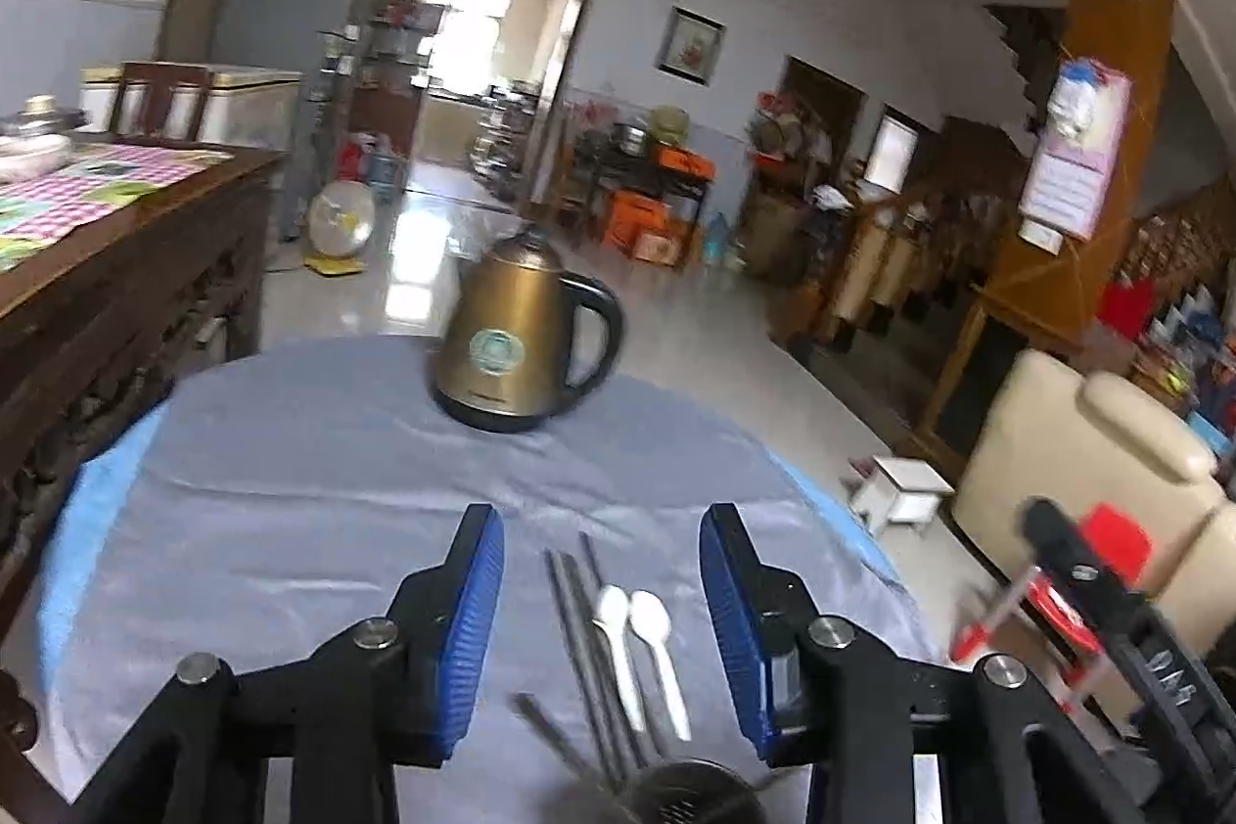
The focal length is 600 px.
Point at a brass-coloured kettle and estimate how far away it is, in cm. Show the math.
Position in the image: (501, 363)
Endpoints: (455, 417), (579, 274)
Size in the image = √((579 − 455)² + (417 − 274)²) = 189 px
Actual size ≈ 22.6 cm
Distance from the camera = focal length × actual size ÷ size in the image = 600 × 22.6 ÷ 189 = 71.7 cm
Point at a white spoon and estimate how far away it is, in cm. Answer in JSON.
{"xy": [648, 616], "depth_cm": 49.7}
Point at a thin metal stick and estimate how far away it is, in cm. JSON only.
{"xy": [588, 681], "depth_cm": 41.5}
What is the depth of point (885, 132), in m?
5.213
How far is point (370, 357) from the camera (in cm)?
77.7
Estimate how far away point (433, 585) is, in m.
0.095
